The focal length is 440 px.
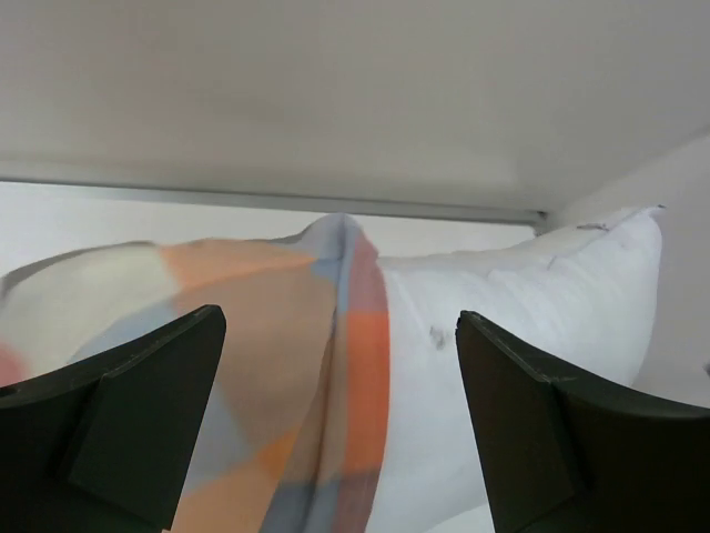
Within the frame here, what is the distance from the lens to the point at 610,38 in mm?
401

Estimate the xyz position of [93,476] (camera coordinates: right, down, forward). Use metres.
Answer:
(-0.048, 0.037, 0.077)

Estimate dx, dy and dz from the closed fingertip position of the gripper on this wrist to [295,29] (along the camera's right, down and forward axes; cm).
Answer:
(-4.0, -19.8, 17.1)

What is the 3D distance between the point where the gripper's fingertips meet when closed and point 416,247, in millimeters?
515

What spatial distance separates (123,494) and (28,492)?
2.6cm

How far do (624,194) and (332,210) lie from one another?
519mm

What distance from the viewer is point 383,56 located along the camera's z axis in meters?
0.367

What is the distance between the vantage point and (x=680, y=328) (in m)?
0.667

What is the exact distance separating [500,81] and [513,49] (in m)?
0.045

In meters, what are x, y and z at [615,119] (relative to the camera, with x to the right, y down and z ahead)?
(0.336, -0.196, 0.552)

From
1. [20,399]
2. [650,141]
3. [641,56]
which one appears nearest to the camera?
[20,399]

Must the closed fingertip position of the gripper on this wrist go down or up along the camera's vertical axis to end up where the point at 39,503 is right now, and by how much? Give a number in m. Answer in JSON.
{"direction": "down", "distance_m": 0.020}

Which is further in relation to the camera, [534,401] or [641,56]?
[641,56]

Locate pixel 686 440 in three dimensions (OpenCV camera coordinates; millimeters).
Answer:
(36, 19, 47)

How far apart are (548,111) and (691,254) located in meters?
0.363

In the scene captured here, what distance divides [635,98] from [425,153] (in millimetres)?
257

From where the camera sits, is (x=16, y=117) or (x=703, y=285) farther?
(x=703, y=285)

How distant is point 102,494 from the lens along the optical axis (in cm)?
8.0

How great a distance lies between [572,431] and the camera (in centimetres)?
7.0

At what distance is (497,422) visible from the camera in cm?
10.7

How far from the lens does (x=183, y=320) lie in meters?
0.126

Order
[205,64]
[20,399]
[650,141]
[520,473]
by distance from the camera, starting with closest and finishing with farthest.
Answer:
[20,399]
[520,473]
[205,64]
[650,141]

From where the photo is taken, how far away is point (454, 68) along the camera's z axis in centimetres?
39.9

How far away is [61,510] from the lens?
0.235 ft

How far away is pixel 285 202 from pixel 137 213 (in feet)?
0.593

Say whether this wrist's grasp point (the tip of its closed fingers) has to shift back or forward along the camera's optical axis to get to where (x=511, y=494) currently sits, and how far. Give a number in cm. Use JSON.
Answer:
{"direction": "back", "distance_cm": 5.2}

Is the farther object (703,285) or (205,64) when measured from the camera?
(703,285)
